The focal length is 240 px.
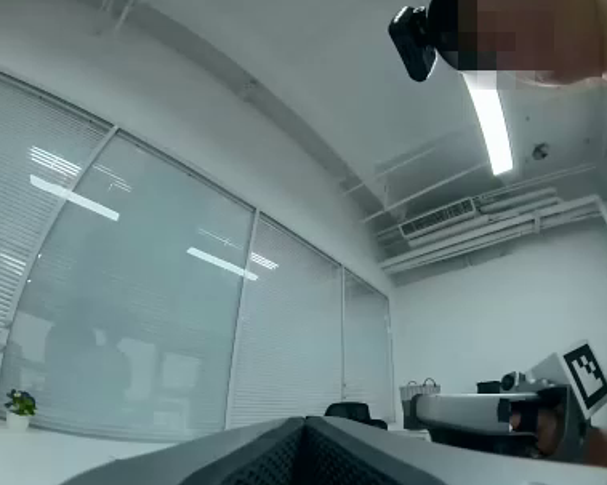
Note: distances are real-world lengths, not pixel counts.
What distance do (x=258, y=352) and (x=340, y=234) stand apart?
62.34 inches

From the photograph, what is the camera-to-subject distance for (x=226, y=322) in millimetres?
1295

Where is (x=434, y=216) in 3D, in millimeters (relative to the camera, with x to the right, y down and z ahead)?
(1463, -332, 2558)

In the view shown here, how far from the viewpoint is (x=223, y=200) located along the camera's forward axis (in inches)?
64.15

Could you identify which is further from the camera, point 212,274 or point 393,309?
point 393,309

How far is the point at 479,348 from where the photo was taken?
2114mm

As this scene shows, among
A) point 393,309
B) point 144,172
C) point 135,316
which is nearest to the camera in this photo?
point 135,316

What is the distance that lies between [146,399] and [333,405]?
1.176 meters

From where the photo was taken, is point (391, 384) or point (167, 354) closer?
point (167, 354)

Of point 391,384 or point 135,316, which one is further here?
point 391,384

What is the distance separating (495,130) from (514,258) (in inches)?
68.47

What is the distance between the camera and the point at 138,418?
76.7cm

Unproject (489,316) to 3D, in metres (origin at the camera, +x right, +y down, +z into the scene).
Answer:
(2.117, 0.744, 2.234)

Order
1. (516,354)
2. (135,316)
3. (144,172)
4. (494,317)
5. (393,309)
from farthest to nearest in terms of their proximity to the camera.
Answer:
(393,309), (494,317), (516,354), (144,172), (135,316)

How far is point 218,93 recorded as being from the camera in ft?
6.543

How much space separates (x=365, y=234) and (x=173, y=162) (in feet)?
7.554

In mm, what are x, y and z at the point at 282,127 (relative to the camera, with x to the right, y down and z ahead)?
(-214, -1201, 2484)

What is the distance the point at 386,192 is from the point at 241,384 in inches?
100.62

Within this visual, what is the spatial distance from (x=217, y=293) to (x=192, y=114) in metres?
1.350

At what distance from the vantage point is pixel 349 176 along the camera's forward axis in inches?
113.97

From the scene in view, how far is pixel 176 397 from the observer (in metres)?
0.928

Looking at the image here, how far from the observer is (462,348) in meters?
2.226

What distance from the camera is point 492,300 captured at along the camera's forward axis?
90.78 inches
